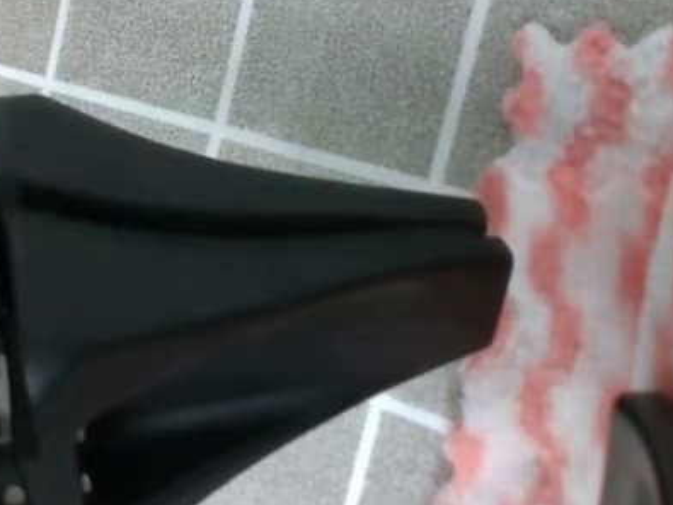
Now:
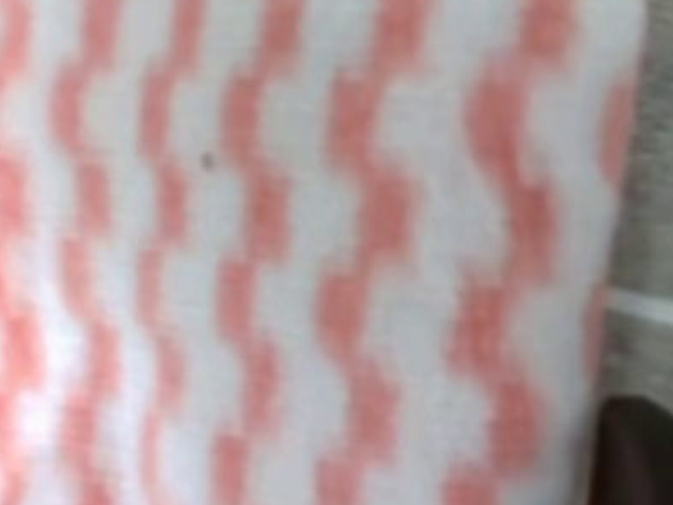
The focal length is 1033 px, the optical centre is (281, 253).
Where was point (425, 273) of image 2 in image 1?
out of view
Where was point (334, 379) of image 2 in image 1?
out of view
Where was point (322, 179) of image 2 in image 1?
out of view
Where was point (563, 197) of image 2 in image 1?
out of view
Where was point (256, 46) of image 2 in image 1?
out of view
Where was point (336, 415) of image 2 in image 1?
out of view
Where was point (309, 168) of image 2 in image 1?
out of view
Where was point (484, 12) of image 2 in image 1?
out of view
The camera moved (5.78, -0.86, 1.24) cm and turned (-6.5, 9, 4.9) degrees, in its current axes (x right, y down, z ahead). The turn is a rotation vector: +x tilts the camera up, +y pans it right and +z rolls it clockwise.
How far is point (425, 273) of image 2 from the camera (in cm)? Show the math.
Same point in image 1: out of view, so can't triangulate
Depth: about 11.5 cm
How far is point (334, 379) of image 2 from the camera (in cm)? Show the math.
Same point in image 1: out of view, so can't triangulate
Depth: about 12.0 cm
